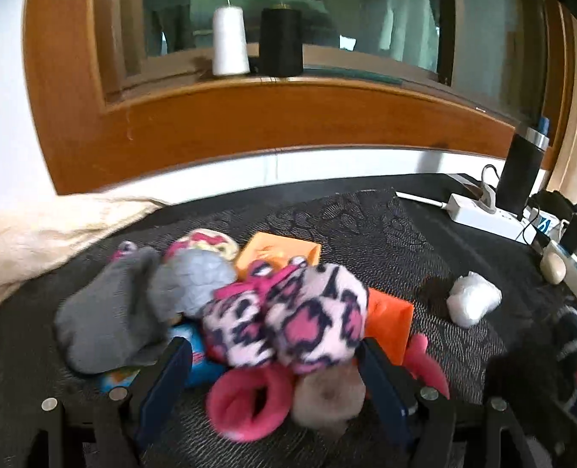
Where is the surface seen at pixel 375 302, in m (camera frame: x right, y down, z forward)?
(0.057, 0.043, 0.160)

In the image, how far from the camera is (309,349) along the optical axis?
9.7 centimetres

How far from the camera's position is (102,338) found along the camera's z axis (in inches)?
4.69

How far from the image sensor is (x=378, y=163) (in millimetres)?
444

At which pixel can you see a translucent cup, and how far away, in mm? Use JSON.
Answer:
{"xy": [328, 400], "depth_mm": 116}

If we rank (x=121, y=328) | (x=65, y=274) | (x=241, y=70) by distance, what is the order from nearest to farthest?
1. (x=121, y=328)
2. (x=65, y=274)
3. (x=241, y=70)

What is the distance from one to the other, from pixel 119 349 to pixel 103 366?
0.03m

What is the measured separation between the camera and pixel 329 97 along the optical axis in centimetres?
34.2

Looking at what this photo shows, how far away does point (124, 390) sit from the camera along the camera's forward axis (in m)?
0.06

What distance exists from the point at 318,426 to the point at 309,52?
20.39 inches

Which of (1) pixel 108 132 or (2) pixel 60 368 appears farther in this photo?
(1) pixel 108 132

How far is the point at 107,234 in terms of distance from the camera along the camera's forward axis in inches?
11.42

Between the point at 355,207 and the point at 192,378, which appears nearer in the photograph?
the point at 192,378

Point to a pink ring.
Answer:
[247,400]

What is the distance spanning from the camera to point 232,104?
306mm

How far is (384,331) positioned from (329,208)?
0.673 feet

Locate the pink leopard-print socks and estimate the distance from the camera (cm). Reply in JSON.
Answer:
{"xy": [291, 315], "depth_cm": 10.7}

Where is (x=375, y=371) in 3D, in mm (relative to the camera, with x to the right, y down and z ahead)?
(34, 51, 85)

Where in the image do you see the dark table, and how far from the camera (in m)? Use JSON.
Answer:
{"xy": [355, 222], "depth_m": 0.313}

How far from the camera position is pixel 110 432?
0.139 feet

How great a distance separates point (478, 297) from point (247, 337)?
0.655 feet
